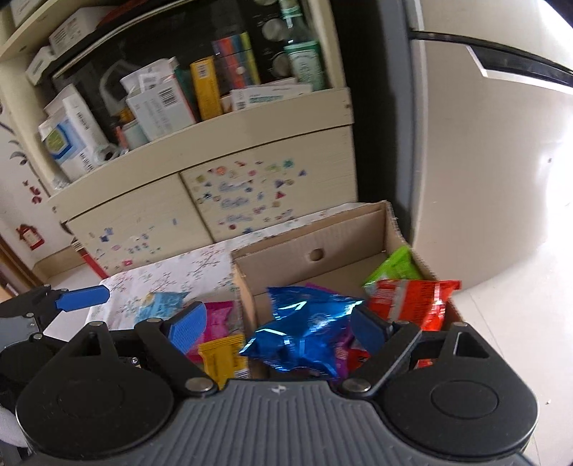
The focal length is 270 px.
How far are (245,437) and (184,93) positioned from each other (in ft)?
1.25

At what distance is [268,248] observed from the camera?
29.9 cm

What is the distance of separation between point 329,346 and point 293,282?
0.14 meters

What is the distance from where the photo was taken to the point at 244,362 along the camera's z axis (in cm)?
26.8

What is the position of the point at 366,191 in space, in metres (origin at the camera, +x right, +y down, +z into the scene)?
(0.170, -0.102, 0.491)

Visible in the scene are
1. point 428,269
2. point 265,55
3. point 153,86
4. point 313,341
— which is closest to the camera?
point 313,341

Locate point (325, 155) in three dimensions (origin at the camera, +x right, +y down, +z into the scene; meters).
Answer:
(0.071, -0.137, 0.389)

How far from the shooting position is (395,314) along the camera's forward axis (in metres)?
0.22

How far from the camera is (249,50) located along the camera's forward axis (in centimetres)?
33.0

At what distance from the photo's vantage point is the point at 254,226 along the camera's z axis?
462 mm

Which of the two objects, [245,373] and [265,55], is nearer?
[245,373]

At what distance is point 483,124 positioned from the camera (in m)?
0.26

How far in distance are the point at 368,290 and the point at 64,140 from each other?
1.689 feet

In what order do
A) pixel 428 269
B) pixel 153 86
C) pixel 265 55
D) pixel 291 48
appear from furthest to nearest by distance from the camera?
pixel 265 55, pixel 291 48, pixel 153 86, pixel 428 269

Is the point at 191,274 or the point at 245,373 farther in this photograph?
the point at 191,274

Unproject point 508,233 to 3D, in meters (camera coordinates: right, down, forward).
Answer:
(0.505, -0.025, 0.426)

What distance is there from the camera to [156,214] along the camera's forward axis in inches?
16.22

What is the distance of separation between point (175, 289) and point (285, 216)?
0.22m

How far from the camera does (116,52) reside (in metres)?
0.30

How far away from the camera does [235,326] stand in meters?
0.33

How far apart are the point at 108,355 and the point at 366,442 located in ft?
0.23

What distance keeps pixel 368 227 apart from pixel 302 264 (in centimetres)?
9.3

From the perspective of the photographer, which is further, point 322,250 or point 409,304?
point 322,250
